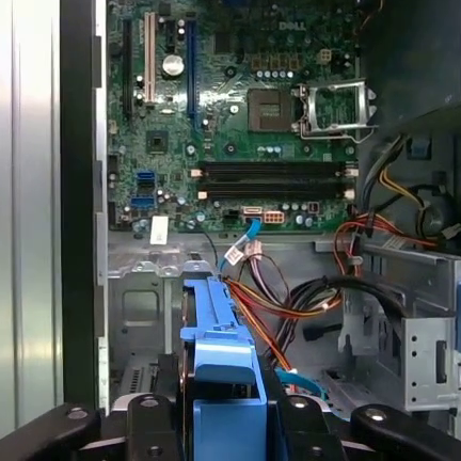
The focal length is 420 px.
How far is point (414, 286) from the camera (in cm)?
32.0
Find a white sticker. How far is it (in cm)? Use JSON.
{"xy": [160, 221], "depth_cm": 35.4}
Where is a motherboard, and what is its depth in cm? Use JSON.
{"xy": [215, 66], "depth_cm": 41.0}
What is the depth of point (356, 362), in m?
0.420
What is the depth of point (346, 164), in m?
0.407
